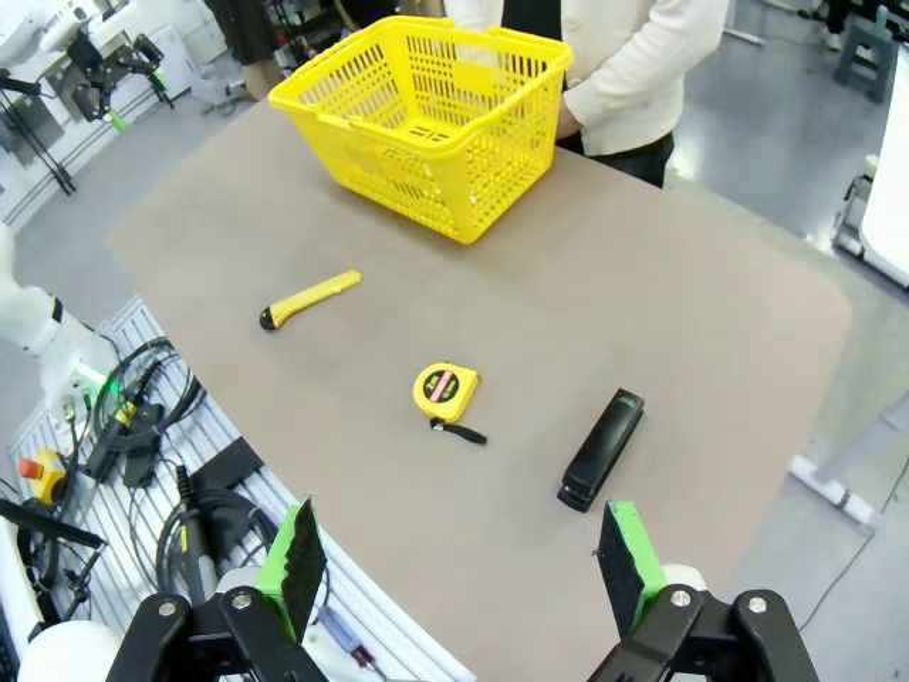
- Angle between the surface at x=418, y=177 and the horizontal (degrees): 83 deg
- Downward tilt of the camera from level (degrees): 56 deg
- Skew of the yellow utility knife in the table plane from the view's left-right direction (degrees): 30 deg
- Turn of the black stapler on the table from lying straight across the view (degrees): 54 deg
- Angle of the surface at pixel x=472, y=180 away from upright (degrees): 10 deg
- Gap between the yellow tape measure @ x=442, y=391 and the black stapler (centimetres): 10 cm
